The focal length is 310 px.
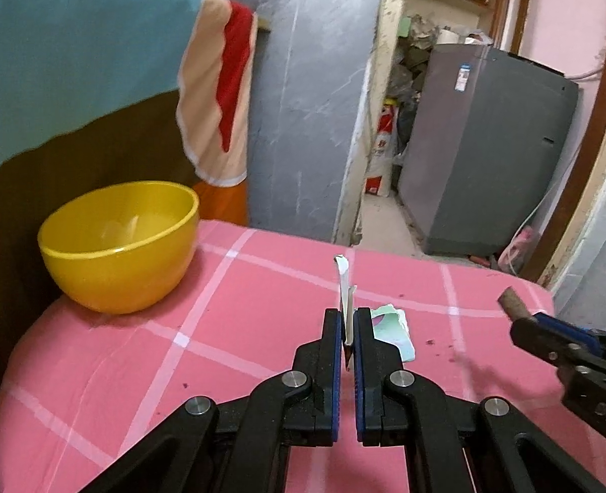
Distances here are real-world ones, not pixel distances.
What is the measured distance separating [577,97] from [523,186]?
0.45 m

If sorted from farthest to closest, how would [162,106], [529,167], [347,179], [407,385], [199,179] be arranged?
[529,167], [347,179], [199,179], [162,106], [407,385]

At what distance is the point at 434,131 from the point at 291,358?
1155 mm

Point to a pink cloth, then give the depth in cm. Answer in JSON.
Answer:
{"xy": [149, 352], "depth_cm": 18.0}

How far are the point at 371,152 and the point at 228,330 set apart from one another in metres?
0.55

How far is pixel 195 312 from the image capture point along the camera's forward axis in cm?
21.7

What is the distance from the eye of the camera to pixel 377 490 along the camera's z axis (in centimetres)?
12.7

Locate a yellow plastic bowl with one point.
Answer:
(120, 244)

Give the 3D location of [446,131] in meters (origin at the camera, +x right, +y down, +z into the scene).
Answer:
(0.515, -0.424, 0.989)

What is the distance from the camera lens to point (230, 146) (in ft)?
1.49

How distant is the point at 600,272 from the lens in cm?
61.8

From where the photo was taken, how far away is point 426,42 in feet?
4.24

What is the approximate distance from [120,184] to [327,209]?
508 mm

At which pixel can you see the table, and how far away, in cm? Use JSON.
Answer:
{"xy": [114, 377], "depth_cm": 15.7}

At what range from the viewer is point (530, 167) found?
35.49 inches

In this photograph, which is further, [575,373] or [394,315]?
[394,315]

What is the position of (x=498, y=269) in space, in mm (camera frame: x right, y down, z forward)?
(795, 102, 1079)

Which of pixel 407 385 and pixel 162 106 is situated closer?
pixel 407 385

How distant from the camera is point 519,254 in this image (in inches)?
39.30

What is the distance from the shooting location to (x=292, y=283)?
261mm
